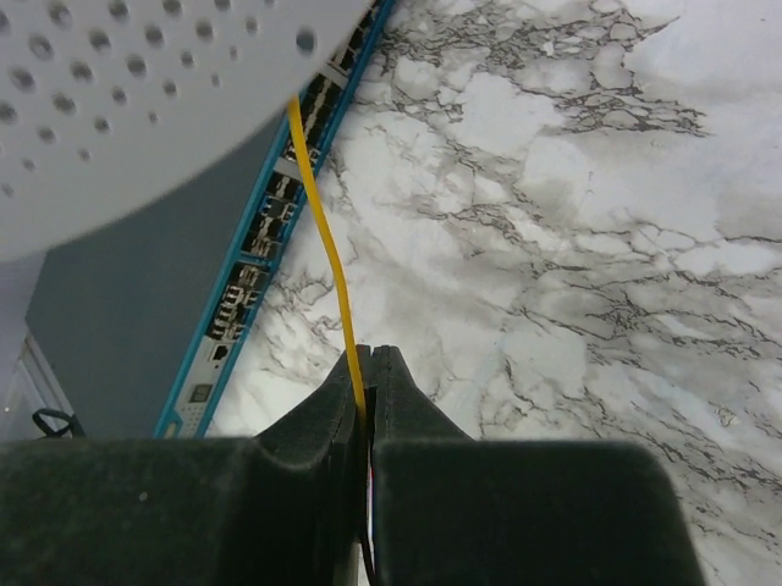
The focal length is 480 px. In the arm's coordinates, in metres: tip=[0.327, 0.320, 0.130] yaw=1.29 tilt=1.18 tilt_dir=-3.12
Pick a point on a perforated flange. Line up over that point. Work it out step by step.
Perforated flange: at (126, 94)
Where the gripper would land: (513, 371)
Offset right in the image ≈ 0.029 m (measured parallel to the ground, though from here the point appears left of the landing spot)
Offset up in the image ≈ 0.028 m
Image right, in the arm's axes = (cos(yaw), sin(yaw)) = (cos(1.29), sin(1.29)) = (0.277, 0.961)
Image up, in the arm's axes = (-sin(yaw), cos(yaw)) = (-0.961, 0.277)
Move = offset right * image right + offset up * image up = 0.029 * (0.277, 0.961) + 0.028 * (-0.961, 0.277) = (-0.019, 0.036) m
Goal = tip + move = (0.327, 0.320) + (-0.019, 0.036) = (0.308, 0.356) m
Distance to move = sqrt((-0.019)^2 + 0.036^2) = 0.041 m
Lined up before moving (within 0.02 m)? 0.041 >= 0.02, so no
